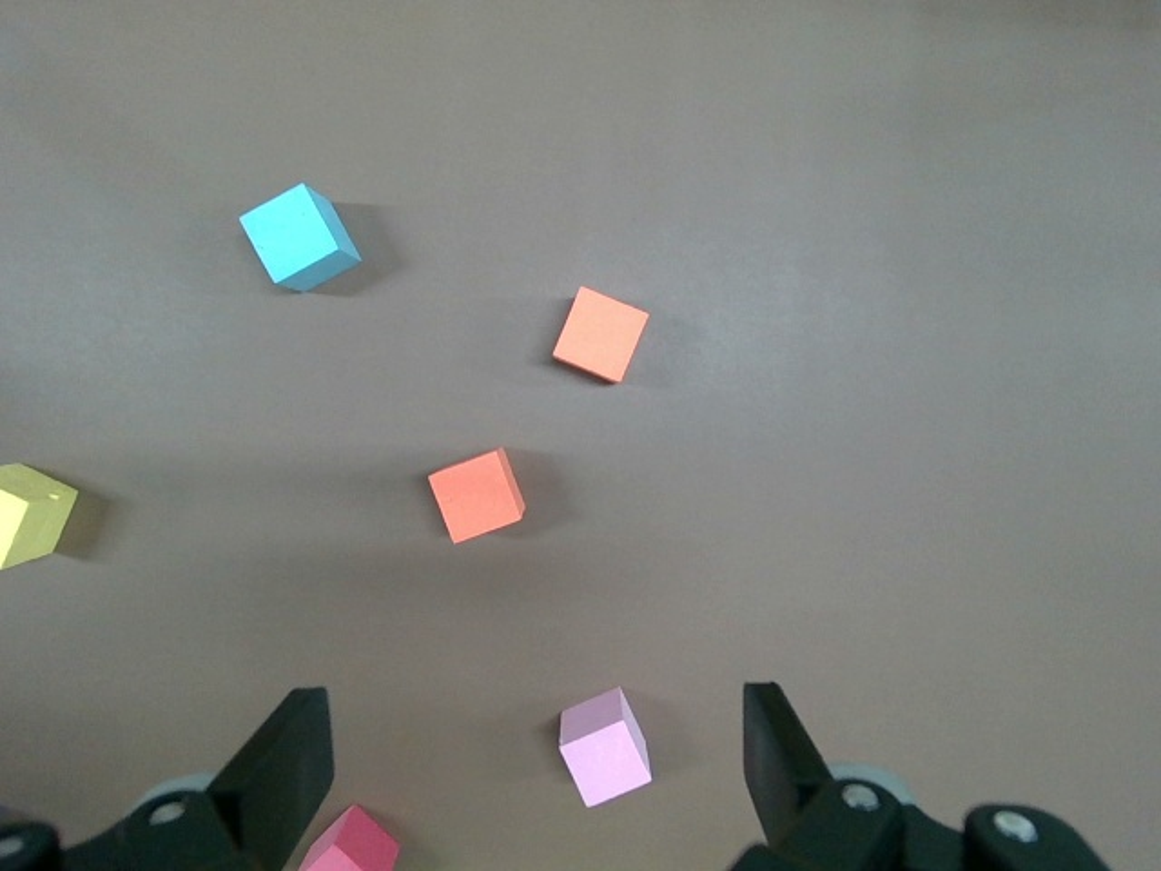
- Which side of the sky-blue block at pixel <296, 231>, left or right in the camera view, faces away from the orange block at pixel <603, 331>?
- Left
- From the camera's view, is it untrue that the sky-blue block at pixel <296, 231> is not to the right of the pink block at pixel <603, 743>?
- No
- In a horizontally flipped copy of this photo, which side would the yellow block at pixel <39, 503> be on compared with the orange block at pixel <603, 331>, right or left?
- Right
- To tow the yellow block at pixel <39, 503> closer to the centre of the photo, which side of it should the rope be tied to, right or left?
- Right
